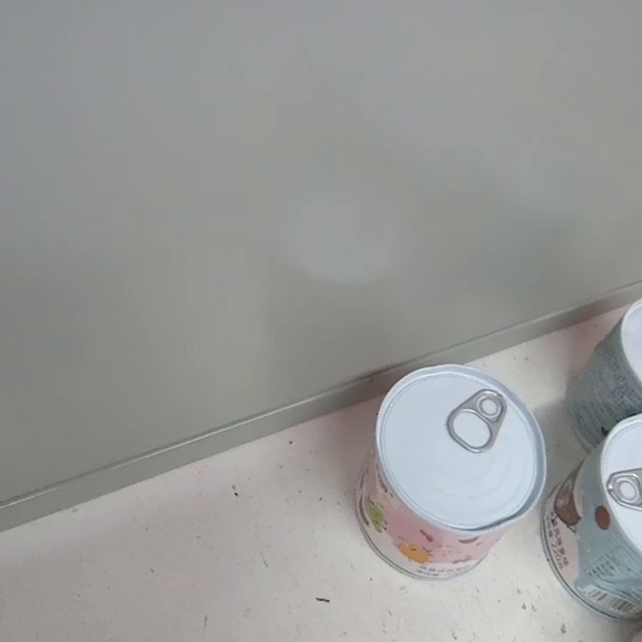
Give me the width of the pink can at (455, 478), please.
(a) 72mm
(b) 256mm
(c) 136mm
a
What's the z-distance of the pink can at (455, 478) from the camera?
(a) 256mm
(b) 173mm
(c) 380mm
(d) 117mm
a
